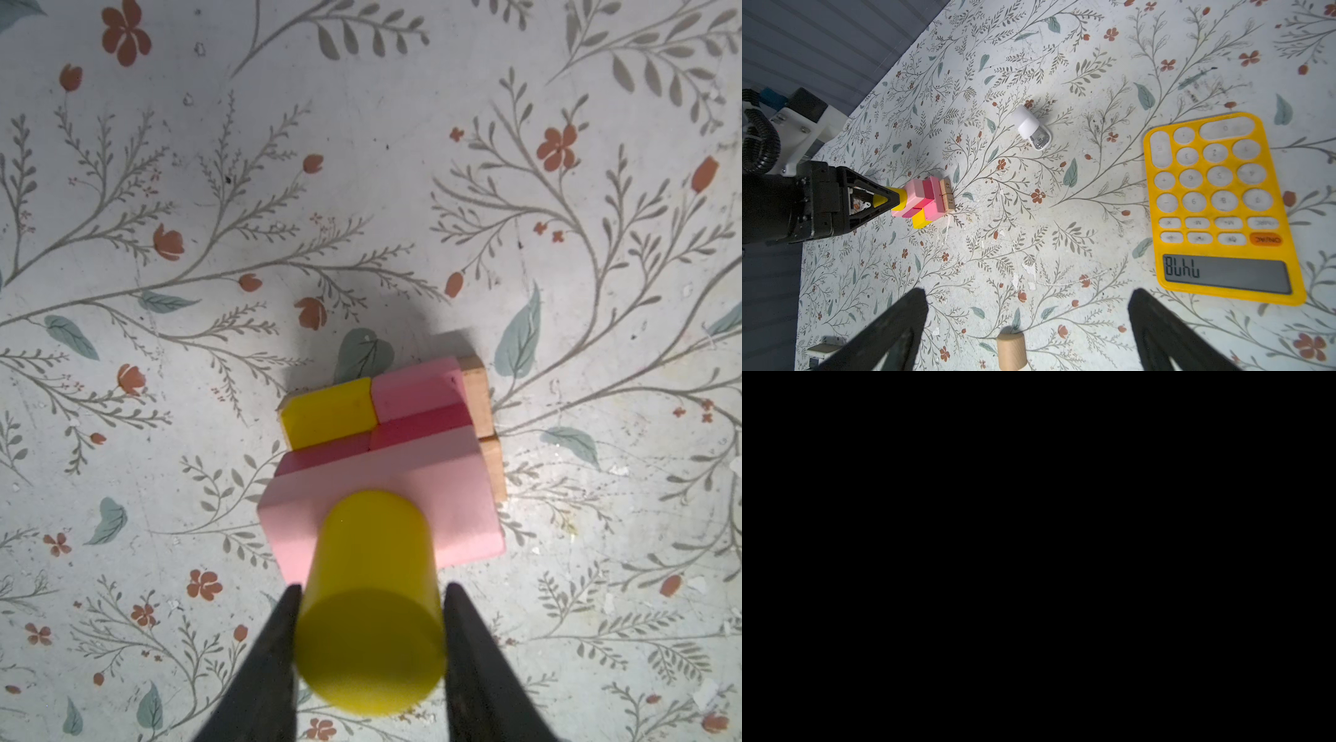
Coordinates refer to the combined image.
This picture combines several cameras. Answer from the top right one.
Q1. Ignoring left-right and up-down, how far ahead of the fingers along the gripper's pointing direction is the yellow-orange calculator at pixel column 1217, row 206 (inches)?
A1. 3.1 inches

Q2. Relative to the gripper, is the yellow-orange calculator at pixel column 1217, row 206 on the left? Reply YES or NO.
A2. NO

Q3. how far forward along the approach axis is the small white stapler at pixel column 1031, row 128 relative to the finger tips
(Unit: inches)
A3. 7.0 inches

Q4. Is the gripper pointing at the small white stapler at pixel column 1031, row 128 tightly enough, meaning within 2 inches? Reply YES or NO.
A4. YES

